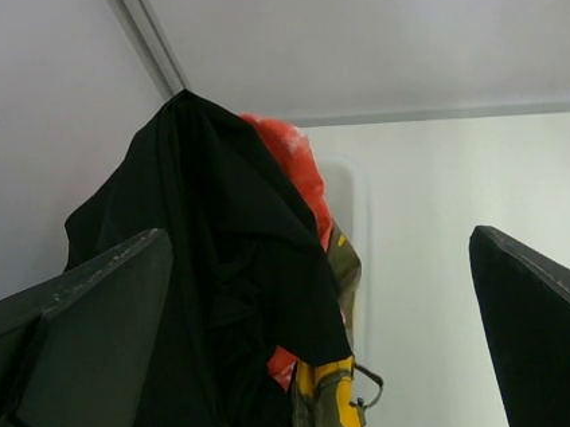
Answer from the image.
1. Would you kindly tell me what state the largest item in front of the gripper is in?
Loosely bunched and creased
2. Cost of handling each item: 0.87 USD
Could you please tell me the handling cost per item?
0.87 USD
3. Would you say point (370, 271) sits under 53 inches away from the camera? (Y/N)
Y
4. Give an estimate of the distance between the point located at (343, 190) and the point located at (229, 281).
Roughly 12.2 inches in a straight line.
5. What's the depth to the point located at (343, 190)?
24.3 inches or so.
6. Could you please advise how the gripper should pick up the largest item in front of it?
Pinch a raised fold gently and lift it slowly so it doesn't snag on the things beneath.
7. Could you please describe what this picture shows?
Black fabric lies with some red and olive-and-yellow material against pale surfaces, with dark gripper fingers at both sides of the view.
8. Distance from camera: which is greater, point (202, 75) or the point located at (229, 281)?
That's point (202, 75).
